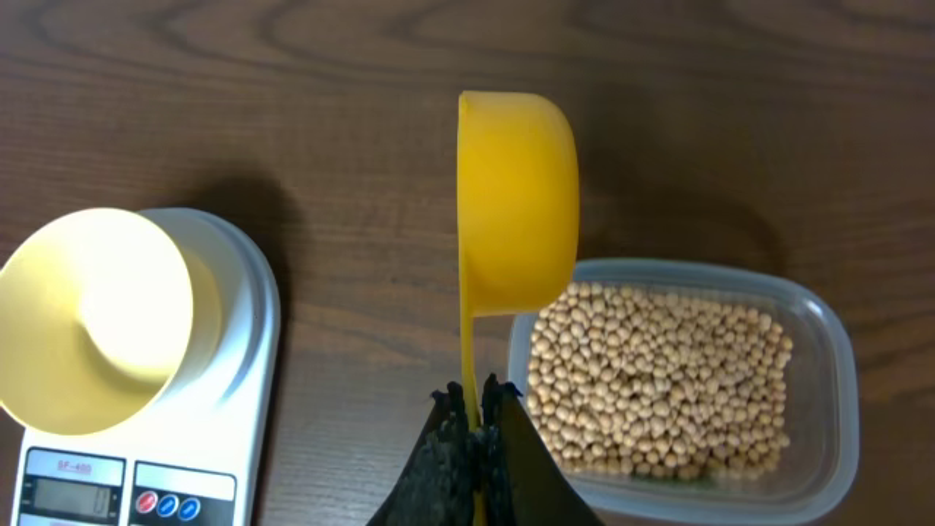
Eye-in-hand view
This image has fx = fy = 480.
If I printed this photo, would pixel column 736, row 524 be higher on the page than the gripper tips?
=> No.
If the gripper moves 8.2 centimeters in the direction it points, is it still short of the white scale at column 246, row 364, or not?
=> Yes
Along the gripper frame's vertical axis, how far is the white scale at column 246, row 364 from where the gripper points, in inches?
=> It's 4.2 inches down.
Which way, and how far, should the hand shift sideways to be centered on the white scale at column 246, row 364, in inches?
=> Something like 5.2 inches left.
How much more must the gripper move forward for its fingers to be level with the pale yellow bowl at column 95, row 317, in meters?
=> That'd be 0.172 meters.
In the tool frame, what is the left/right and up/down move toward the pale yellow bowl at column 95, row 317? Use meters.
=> Shift 0.225 meters left and 0.079 meters down.
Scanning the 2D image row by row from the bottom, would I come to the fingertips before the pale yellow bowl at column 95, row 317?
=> Yes.
